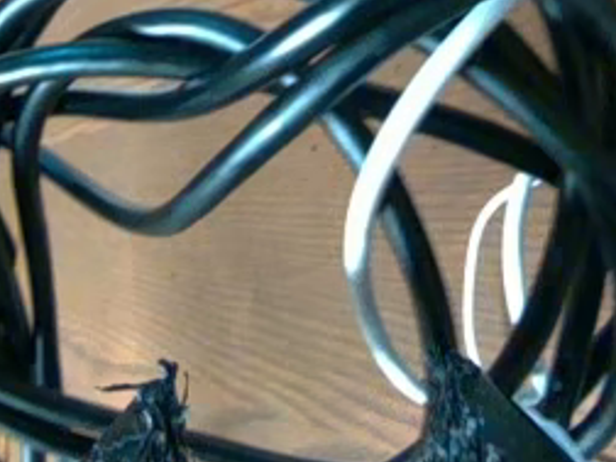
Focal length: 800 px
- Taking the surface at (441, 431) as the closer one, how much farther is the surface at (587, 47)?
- 2.4 cm.
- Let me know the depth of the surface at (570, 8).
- 10.4 cm.
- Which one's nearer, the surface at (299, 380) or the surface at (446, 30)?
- The surface at (446, 30).
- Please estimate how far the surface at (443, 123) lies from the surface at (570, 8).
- 2.3 cm.
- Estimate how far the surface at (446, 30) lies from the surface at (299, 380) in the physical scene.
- 30.3 cm.
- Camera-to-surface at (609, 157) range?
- 11.1 cm.
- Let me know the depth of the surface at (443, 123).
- 11.0 cm.
